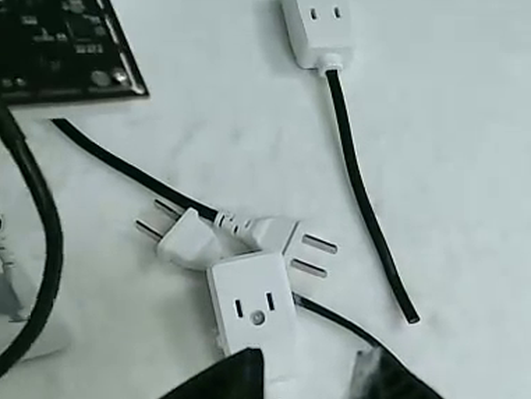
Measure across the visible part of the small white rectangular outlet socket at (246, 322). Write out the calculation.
Actual size ~ 2.9 cm
Edge pixels: (218, 327), (295, 314)
Size in pixels = sqrt((295 - 218)**2 + (327 - 314)**2) = 78 px
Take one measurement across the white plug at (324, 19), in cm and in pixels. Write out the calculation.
Actual size ~ 3.2 cm
Edge pixels: (286, 23), (350, 17)
Size in pixels = sqrt((350 - 286)**2 + (23 - 17)**2) = 64 px
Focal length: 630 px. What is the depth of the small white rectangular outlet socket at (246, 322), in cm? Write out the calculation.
Depth = focal length * actual size / size in pixels = 630 * 2.9 / 78 = 23.4 cm
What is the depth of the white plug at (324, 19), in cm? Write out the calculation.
Depth = focal length * actual size / size in pixels = 630 * 3.2 / 64 = 31.5 cm
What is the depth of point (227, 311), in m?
0.234
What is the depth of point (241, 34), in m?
0.313
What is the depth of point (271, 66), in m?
0.308
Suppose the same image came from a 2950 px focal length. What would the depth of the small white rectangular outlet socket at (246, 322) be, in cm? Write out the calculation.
Depth = focal length * actual size / size in pixels = 2950 * 2.9 / 78 = 109.7 cm
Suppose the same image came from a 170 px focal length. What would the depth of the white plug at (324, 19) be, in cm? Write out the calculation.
Depth = focal length * actual size / size in pixels = 170 * 3.2 / 64 = 8.5 cm
